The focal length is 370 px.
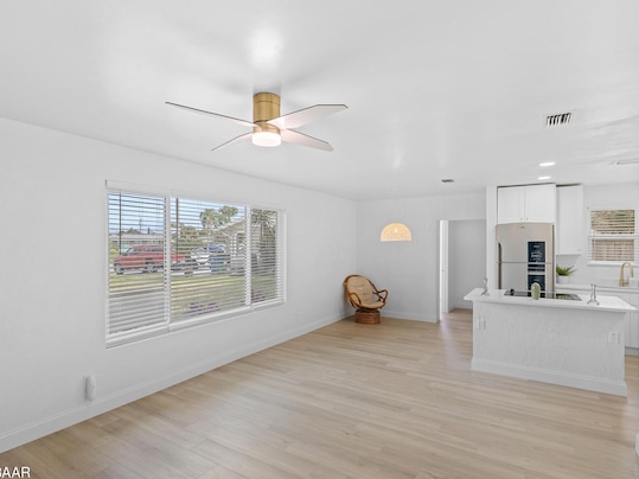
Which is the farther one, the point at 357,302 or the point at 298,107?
the point at 357,302

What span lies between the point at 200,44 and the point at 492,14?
1.30m

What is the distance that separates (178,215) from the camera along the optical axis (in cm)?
426

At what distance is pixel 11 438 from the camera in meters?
2.83

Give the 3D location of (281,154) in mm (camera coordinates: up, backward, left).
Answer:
(906, -3961, 409)

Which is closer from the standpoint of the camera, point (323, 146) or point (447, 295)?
point (323, 146)

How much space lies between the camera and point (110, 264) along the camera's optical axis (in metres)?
3.61

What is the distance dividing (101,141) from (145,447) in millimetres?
2714

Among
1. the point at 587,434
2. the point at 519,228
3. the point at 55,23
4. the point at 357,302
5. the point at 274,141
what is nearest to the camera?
the point at 55,23

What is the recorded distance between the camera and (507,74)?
2087 mm

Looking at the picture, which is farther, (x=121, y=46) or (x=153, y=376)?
(x=153, y=376)

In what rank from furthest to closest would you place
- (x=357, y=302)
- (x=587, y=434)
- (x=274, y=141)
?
(x=357, y=302) → (x=587, y=434) → (x=274, y=141)

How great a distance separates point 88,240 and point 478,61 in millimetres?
3416

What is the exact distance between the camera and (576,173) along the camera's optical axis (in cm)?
500

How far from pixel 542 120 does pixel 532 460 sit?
100 inches

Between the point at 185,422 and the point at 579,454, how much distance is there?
320 centimetres

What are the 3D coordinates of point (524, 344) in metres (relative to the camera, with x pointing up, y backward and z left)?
(-1.27, -4.50, -2.48)

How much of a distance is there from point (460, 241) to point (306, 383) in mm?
6234

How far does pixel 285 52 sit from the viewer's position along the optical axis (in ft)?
6.04

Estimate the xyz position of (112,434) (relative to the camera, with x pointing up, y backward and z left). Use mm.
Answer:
(-1640, -3065, 1745)

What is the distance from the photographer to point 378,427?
3.22 meters

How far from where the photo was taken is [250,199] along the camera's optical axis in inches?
207

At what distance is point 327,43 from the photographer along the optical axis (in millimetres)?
1756
